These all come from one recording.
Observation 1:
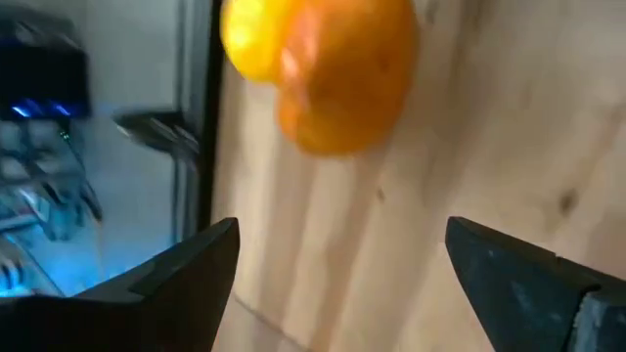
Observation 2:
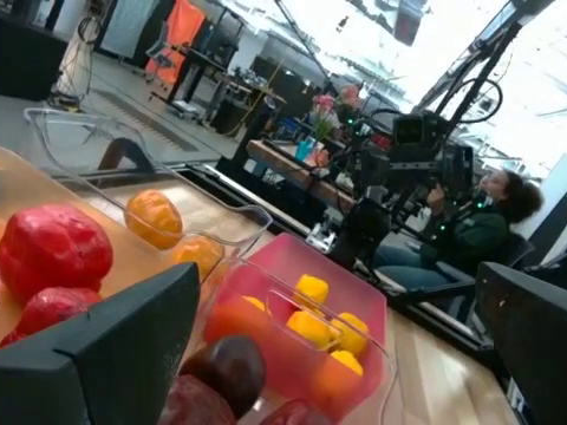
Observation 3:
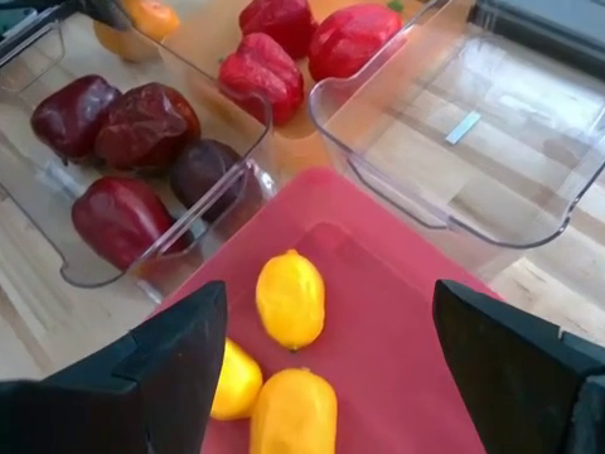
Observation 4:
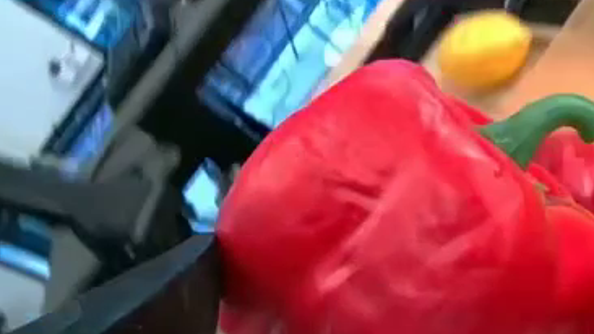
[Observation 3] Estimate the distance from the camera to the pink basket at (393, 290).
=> ~12.3 inches.
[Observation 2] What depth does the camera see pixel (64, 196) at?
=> ~15.0 inches.
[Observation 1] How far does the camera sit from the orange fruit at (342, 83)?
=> ~5.2 inches.
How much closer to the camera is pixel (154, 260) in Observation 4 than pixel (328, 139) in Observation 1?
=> 2.1 inches.
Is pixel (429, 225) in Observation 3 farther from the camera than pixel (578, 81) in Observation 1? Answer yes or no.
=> Yes.
